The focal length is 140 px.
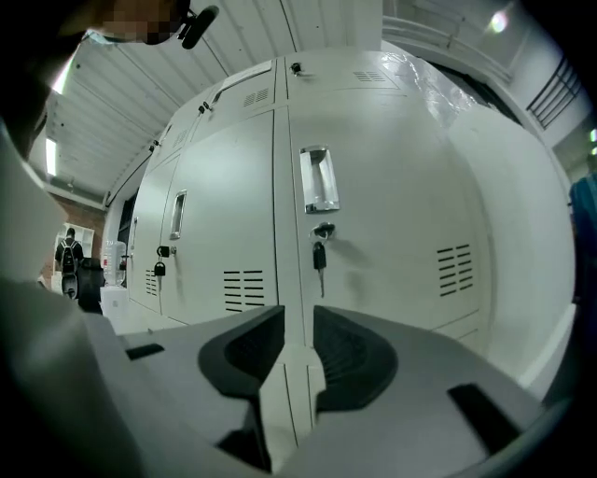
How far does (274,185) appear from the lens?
0.653 ft

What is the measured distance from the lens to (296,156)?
0.200 meters

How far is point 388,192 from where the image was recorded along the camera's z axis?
160 millimetres

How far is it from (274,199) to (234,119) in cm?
26.9

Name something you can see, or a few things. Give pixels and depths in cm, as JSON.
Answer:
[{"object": "key", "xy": [319, 255], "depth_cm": 15.5}, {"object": "locker doors", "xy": [392, 234], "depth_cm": 15.1}, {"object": "handle", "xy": [317, 178], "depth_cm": 18.4}]

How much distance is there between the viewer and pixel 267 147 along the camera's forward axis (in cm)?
21.7

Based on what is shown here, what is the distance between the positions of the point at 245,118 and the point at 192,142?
0.177 meters

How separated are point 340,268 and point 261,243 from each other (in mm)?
107

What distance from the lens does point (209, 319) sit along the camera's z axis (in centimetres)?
18.7

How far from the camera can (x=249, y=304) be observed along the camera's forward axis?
17.7 cm

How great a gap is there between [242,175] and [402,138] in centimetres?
26.9

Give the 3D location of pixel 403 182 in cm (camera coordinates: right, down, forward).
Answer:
(14.2, -7.3, 15.7)

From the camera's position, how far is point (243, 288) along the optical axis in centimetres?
18.3

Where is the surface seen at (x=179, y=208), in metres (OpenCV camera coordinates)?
(-0.253, -0.060, 0.247)

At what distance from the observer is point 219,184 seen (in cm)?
22.7

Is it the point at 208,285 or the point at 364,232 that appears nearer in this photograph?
the point at 364,232

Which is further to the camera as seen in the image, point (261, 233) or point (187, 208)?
point (187, 208)

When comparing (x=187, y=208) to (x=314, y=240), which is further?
(x=187, y=208)
